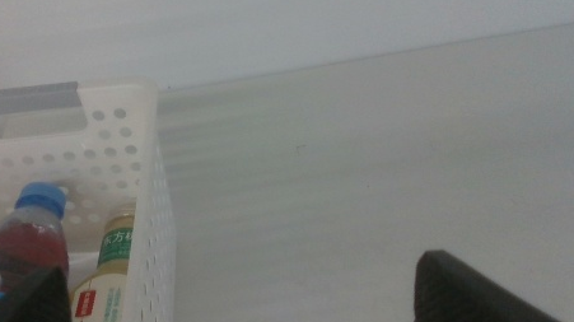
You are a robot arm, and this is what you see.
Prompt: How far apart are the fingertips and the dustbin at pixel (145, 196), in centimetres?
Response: Measured at the fingertips, my distance to the dustbin at pixel (145, 196) is 20.4 centimetres.

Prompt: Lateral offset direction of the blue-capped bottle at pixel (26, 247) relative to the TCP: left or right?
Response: The blue-capped bottle at pixel (26, 247) lies to the gripper's left.

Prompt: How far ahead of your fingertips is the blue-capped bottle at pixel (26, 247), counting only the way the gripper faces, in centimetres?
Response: Measured along the approach axis, the fingertips are short of the blue-capped bottle at pixel (26, 247) by 20.9 centimetres.

